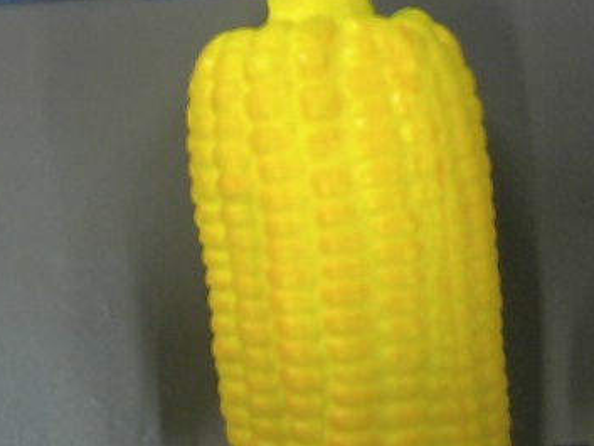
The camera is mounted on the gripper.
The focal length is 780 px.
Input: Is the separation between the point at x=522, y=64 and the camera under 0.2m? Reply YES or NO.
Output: YES
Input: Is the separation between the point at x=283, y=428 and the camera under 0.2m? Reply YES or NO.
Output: YES
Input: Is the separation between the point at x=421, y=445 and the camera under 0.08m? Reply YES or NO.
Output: NO
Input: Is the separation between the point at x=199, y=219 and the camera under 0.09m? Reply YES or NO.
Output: NO
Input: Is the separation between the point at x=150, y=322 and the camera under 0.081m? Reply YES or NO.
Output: NO
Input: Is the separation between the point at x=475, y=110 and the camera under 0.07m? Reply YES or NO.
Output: NO
